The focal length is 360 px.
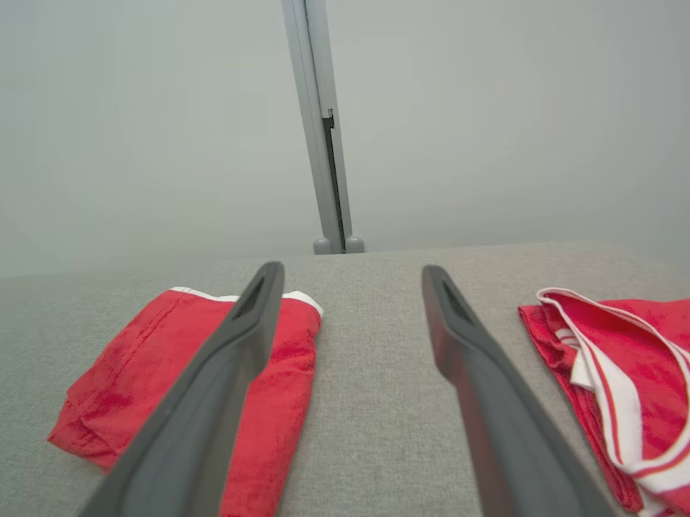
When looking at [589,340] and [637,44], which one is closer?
[589,340]

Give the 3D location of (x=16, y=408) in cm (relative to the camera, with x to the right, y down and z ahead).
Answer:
(-26.9, 12.3, 28.7)

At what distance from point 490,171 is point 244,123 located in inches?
18.27

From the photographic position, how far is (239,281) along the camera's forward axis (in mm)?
424

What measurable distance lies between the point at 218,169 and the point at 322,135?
0.22m

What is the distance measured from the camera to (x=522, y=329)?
0.953 feet

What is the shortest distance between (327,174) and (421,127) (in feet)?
0.64

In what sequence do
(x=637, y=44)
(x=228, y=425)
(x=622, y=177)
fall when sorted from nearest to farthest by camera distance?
(x=228, y=425)
(x=637, y=44)
(x=622, y=177)

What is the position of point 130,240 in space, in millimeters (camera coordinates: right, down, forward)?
(-500, -42, 834)

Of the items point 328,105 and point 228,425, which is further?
point 328,105

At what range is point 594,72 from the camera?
0.53 m

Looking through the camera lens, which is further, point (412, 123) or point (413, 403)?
point (412, 123)

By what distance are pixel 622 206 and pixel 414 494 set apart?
2.261 feet

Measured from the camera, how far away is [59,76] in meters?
0.66

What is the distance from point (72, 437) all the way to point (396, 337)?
0.24m

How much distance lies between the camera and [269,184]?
709 millimetres

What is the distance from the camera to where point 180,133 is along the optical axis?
2.234ft

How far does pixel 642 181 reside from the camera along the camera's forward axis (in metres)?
0.60

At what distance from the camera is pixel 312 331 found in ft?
0.94

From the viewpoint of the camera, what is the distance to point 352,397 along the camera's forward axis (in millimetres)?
254

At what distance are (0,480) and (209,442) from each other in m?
0.29

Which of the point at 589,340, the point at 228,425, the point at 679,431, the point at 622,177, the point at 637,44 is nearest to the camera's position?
the point at 228,425

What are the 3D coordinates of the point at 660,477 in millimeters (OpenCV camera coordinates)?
(158, 110, 163)
